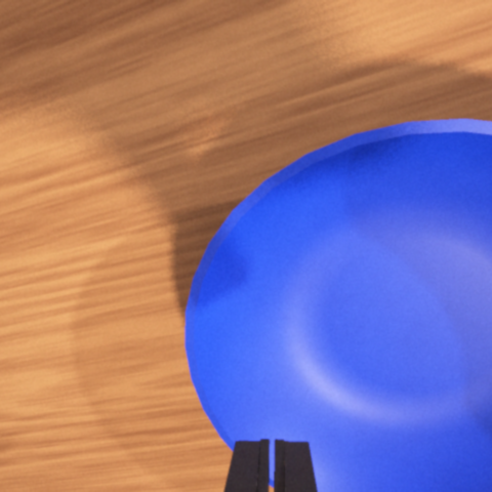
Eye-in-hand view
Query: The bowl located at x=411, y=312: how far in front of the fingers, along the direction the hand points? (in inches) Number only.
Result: 2.4
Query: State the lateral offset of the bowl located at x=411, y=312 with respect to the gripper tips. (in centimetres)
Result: 4.8 right
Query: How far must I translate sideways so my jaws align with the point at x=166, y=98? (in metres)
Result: 0.035 left
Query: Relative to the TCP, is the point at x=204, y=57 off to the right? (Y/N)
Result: N
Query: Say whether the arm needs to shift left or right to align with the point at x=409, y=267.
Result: right
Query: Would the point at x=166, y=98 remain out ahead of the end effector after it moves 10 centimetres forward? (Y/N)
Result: N
